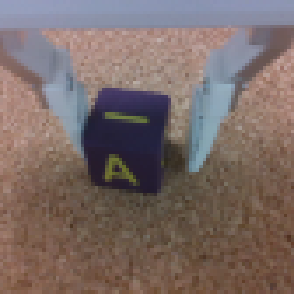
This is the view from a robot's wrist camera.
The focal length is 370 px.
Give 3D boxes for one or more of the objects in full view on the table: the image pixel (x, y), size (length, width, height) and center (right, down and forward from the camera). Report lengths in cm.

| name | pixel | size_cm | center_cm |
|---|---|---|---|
| purple letter cube | [124, 131] | [3.5, 3.4, 3.7] | [-0.8, -0.2, 17.6] |

